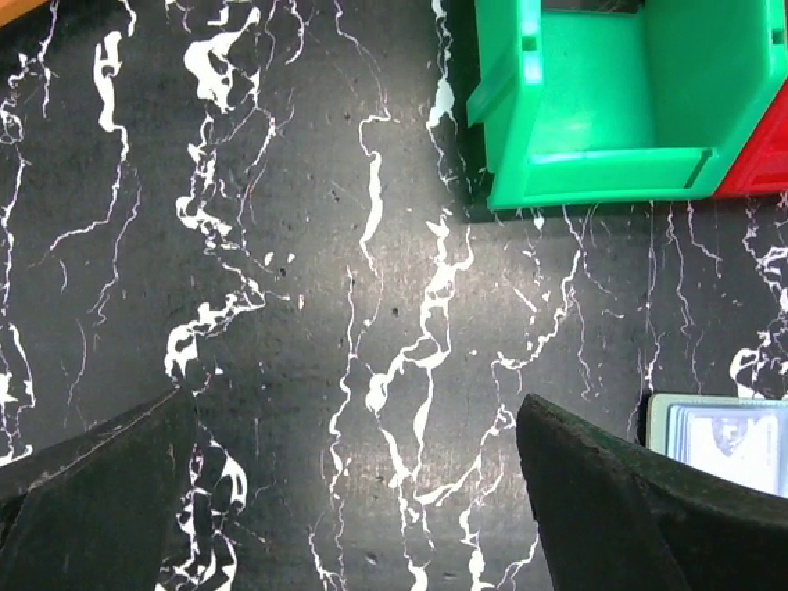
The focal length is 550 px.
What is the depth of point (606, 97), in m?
0.304
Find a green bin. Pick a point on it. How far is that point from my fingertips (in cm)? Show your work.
Where the fingertips would meet: pixel (353, 406), depth ≈ 14.9 cm
Green bin: pixel (600, 107), depth ≈ 30.4 cm
Forward = object depth - fingertip depth = 30.4 - 14.9 = 15.5 cm
Right of the fingertips ≈ 13.7 cm
Down from the fingertips ≈ -14.8 cm
Total distance = √(forward² + right² + down²) = √(15.5² + 13.7² + (-14.8)²) = 25.4 cm
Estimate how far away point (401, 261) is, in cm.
29.6
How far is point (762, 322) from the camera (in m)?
0.316
